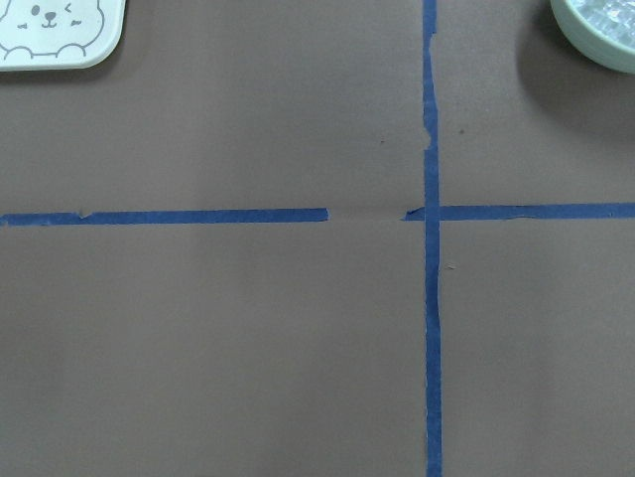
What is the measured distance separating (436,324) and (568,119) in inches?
6.53

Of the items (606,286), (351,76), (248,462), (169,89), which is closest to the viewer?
(606,286)

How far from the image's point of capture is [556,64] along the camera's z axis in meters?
0.318

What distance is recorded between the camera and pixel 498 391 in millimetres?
297

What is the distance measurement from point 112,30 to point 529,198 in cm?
34.6

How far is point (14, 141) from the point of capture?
37.7 centimetres

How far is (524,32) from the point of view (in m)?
0.325

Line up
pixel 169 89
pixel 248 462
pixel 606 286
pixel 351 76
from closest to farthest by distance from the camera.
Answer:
pixel 606 286
pixel 248 462
pixel 351 76
pixel 169 89

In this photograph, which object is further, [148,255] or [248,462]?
[148,255]

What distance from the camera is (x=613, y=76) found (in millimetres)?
311

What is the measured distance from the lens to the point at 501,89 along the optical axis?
322 mm

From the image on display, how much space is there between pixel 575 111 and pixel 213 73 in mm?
264

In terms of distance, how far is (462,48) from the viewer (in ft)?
1.082

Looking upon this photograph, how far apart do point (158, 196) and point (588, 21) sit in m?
0.311

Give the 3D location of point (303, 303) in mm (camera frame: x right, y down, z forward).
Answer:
(-11, 47, 324)

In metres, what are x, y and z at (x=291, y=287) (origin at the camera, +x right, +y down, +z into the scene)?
(-0.020, 0.036, 0.327)

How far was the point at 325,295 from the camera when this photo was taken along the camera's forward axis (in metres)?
0.322

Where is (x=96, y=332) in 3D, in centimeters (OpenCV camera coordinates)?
(-16.7, 7.2, 34.5)

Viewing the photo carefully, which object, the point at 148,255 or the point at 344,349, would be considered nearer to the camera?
the point at 344,349

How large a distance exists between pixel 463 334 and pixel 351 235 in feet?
0.329

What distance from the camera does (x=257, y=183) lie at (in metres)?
0.340
